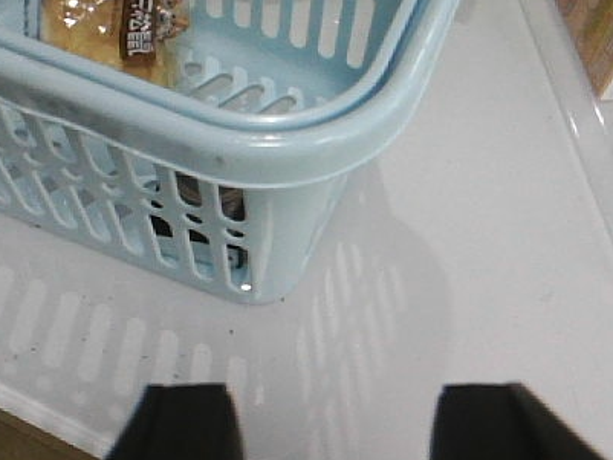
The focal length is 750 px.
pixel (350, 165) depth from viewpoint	25 cm
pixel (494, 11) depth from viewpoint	55 cm
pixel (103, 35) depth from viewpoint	42 cm
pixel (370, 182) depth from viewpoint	46 cm
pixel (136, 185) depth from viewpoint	32 cm
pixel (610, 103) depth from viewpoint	51 cm
